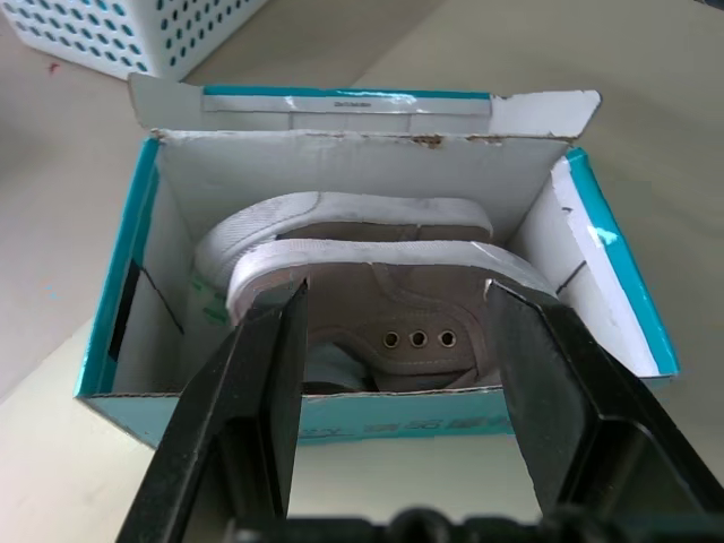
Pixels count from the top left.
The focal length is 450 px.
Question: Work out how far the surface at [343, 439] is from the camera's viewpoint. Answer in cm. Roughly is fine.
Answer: 19

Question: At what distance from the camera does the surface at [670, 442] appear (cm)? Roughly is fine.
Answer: 6

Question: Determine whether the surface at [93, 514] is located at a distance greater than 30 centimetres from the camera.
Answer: Nope

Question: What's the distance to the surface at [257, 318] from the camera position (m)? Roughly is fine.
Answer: 0.08

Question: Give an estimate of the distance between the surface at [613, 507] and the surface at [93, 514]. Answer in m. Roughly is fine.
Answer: 0.22

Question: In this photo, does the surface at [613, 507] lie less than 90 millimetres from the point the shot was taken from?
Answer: Yep

